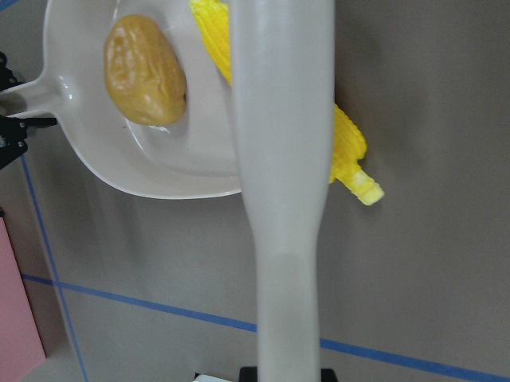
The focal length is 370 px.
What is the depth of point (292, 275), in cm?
11.2
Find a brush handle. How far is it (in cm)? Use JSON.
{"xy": [282, 44], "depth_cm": 10.3}
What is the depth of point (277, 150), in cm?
10.7
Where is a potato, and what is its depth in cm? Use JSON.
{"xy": [144, 76], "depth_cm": 31.0}
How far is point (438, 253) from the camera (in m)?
0.27
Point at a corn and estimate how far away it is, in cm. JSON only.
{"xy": [209, 12], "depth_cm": 25.6}
